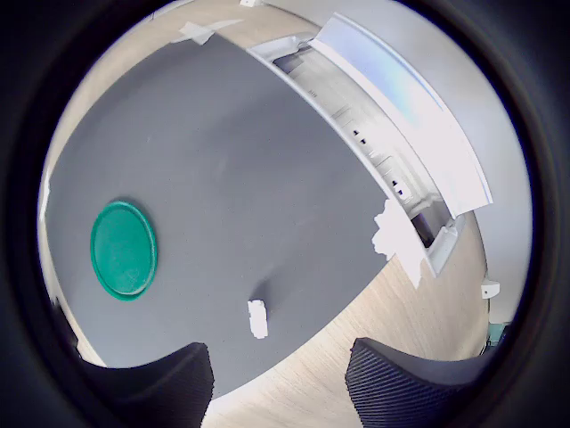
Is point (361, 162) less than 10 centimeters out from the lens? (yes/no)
no
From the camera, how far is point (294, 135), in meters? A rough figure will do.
Somewhere near 0.21 meters.
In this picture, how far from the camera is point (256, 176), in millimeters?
Maybe 202 millimeters.
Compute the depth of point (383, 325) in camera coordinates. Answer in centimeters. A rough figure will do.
The camera is 21 centimeters from point (383, 325).
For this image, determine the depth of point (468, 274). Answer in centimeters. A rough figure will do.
Approximately 25 centimeters.
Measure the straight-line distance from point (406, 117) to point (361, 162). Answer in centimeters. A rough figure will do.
I get 11 centimeters.
